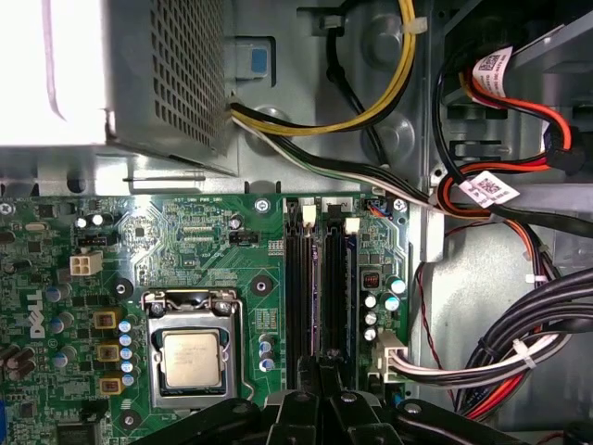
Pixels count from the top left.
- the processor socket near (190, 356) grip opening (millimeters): 31
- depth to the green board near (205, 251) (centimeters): 19.7
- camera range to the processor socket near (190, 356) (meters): 0.196
